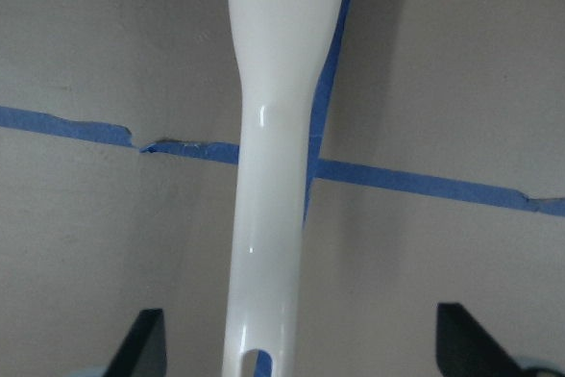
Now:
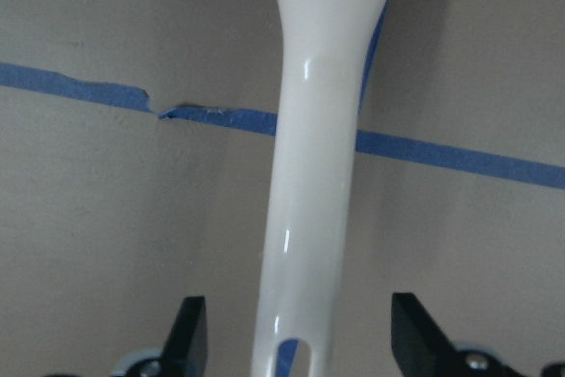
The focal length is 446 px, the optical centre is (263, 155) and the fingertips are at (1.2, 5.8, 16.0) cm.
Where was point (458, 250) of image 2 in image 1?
[418, 266]
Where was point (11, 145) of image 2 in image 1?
[5, 180]
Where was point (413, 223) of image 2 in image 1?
[375, 242]
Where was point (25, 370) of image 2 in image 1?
out of view
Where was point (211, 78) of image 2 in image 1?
[187, 116]
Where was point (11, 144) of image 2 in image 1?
[5, 179]
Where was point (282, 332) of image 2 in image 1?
[246, 344]
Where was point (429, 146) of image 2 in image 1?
[384, 172]
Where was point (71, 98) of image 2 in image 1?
[60, 136]
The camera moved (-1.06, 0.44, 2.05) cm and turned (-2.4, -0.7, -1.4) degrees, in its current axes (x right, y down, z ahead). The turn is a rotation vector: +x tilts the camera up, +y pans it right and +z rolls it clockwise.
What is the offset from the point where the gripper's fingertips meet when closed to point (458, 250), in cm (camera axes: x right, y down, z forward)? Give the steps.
Same point in image 1: (418, 266)
Lens distortion: small
Without the rotation = (418, 266) rotated by (2.4, 0.7, 1.4) degrees = (420, 251)
Parallax in x = 420 - 458 = -38 px
Pixels from centre = 420 - 263 = 157 px
Depth = (focal length * move right - pixels from centre * move ahead) / parallax = (446 * (-1.06) - 157 * 2.05) / (-38) = (-472.76 - 321.85) / (-38) = -794.61 / (-38) = 20.9 cm
Right of the camera = (x - centre x) * depth / focal length = (458 - 263) * 20.9 / 446 = 9.1 cm
Down from the camera = (y - centre y) * depth / focal length = (250 - 155) * 20.9 / 446 = 4.5 cm
Offset = (right, down, depth) - fingertips = (9.1, 4.5, 20.9) - (1.2, 5.8, 16.0) = (7.9, -1.3, 4.9) cm
If I closed now, would that point be between the fingertips? no
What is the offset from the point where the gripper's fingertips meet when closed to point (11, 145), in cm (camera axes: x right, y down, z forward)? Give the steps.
Same point in image 1: (5, 180)
Lens distortion: small
Without the rotation = (5, 180) rotated by (2.4, 0.7, 1.4) degrees = (12, 155)
Parallax in y = 155 - 145 = 10 px
Pixels from centre = 155 - 155 = 0 px
Depth = (focal length * move down - pixels from centre * move ahead) / parallax = (446 * 0.44 - 0 * 2.05) / 10 = (196.24 - 0) / 10 = 196.24 / 10 = 19.6 cm
Right of the camera = (x - centre x) * depth / focal length = (11 - 263) * 19.6 / 446 = -11.1 cm
Down from the camera = (y - centre y) * depth / focal length = (145 - 155) * 19.6 / 446 = -0.4 cm
Offset = (right, down, depth) - fingertips = (-11.1, -0.4, 19.6) - (1.2, 5.8, 16.0) = (-12.3, -6.2, 3.6) cm
If I closed now, would that point be between the fingertips? no
